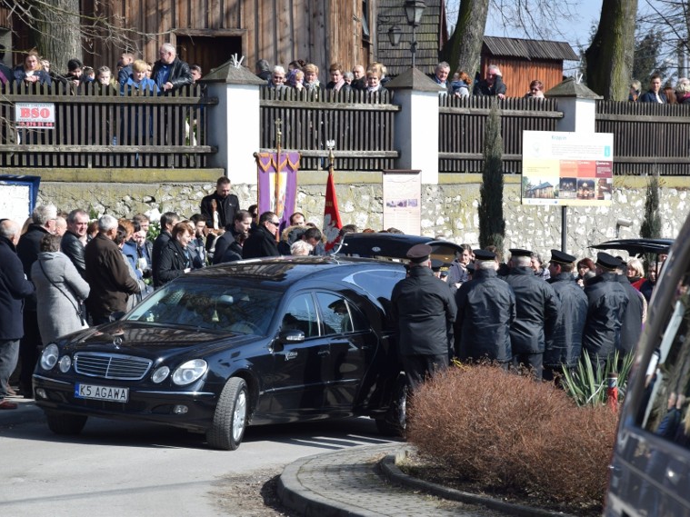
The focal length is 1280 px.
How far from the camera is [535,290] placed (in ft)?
41.0

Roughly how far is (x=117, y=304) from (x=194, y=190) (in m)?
7.19

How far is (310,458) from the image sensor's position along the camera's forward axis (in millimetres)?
10247

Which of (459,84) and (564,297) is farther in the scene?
(459,84)

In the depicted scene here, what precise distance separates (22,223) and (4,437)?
19.5 ft

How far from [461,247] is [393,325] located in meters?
5.49

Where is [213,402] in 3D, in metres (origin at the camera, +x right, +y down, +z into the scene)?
(-1.10, 1.21, 10.71)

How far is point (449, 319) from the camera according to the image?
1205cm

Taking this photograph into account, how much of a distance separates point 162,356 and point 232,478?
57.4 inches

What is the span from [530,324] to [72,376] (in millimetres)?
4415

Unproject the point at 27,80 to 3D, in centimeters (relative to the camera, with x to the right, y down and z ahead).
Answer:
(-485, -273, 1958)

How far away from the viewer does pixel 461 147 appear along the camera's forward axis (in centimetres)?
2484

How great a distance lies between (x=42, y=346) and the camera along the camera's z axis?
13.4 m

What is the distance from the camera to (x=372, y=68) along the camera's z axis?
23.4 meters

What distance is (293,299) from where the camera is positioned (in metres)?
11.7

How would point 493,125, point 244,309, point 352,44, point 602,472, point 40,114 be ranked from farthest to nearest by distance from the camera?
point 352,44 > point 493,125 > point 40,114 > point 244,309 > point 602,472

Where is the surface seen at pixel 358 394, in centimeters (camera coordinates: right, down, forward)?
(13, 129, 1215)

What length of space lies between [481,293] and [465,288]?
186 millimetres

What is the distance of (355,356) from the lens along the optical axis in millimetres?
12143

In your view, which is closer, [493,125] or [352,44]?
[493,125]

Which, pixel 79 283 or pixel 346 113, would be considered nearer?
pixel 79 283

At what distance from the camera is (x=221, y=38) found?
2776 centimetres

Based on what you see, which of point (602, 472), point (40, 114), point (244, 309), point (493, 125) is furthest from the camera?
point (493, 125)
